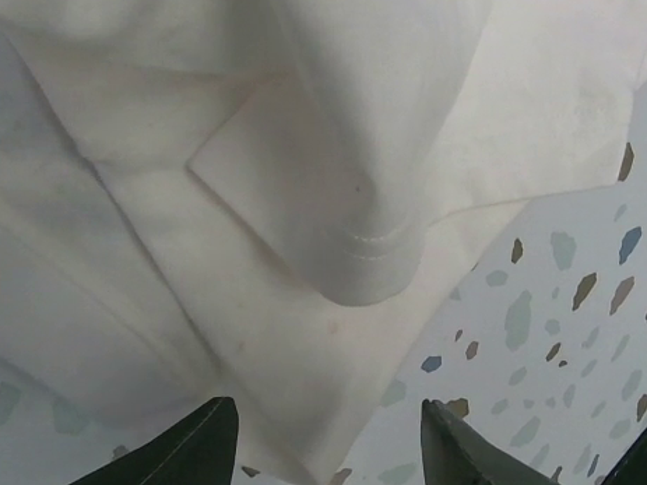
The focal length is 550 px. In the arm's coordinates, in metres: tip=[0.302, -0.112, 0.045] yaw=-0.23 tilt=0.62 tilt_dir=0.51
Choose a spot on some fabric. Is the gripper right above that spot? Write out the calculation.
Fabric: at (398, 147)
Where the gripper would land: (278, 352)
Error right in the image ≈ 0.010 m
Error up in the image ≈ 0.069 m
Image right, in the arm's axes = (cos(yaw), sin(yaw)) = (cos(-0.23), sin(-0.23)) = (0.974, -0.228)
Image up, in the arm's axes = (-sin(yaw), cos(yaw)) = (0.228, 0.974)
Move = error right · image right + error up · image up = 0.010 · (0.974, -0.228) + 0.069 · (0.228, 0.974) = (0.025, 0.065) m
New position = tip + move = (0.302, -0.112) + (0.025, 0.065) = (0.327, -0.047) m
Length of the move = √(0.025² + 0.065²) = 0.070 m
Lined up (within 0.02 m)? 0.070 ≥ 0.02, so no
